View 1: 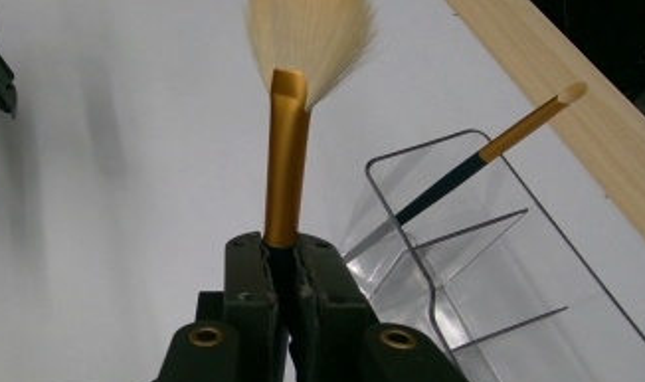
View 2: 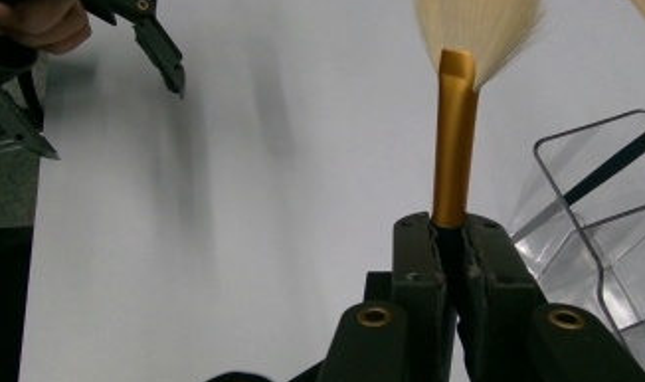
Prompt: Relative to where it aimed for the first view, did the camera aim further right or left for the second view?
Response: left

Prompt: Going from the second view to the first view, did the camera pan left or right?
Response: right

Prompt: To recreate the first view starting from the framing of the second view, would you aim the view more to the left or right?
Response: right

